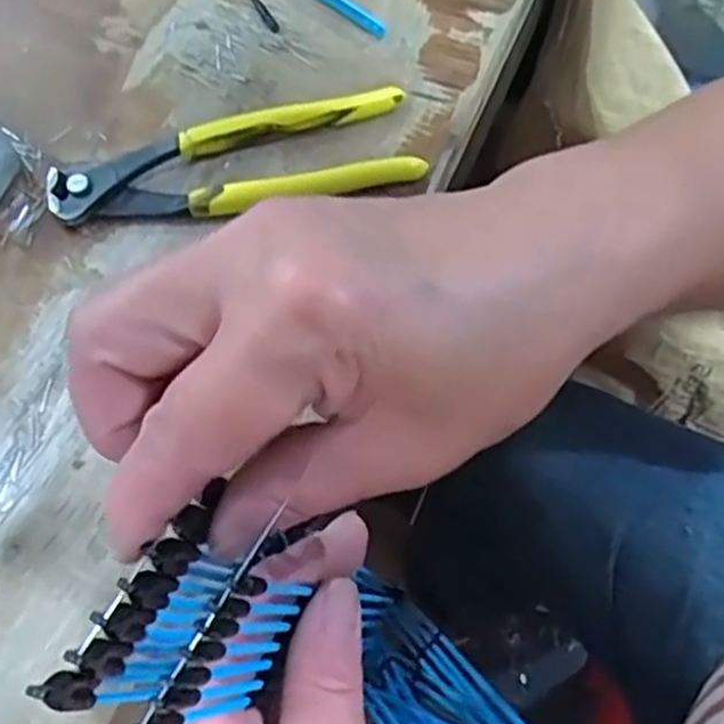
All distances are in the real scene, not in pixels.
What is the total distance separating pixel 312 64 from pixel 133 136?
97 mm

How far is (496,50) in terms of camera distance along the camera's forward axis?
411 millimetres

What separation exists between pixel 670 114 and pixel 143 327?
14.9 centimetres

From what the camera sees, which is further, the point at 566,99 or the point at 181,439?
the point at 566,99

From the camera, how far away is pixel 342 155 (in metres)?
0.385

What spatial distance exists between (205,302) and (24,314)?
222 millimetres

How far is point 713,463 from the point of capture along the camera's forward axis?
0.461 meters

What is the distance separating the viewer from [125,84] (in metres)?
0.419

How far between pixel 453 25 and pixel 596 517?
0.890ft

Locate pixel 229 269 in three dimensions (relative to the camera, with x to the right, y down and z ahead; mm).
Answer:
(-26, -18, 164)

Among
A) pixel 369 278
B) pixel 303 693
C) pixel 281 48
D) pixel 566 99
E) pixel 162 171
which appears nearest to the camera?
pixel 369 278

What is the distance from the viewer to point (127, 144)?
398 mm

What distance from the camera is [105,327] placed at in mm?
165

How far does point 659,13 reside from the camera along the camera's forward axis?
72.6cm

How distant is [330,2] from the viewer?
0.427 m

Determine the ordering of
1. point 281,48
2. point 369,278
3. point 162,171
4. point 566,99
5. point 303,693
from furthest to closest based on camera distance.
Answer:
point 566,99, point 281,48, point 162,171, point 303,693, point 369,278

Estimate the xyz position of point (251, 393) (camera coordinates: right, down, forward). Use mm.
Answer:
(-21, 6, 155)

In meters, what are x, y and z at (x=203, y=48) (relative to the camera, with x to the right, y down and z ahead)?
(-0.082, -0.162, 0.424)

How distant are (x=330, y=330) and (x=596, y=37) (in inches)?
13.97

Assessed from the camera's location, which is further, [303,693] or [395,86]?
[395,86]

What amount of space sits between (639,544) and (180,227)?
0.954 ft

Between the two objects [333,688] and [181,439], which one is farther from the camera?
[333,688]

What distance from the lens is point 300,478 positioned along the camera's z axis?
0.182m
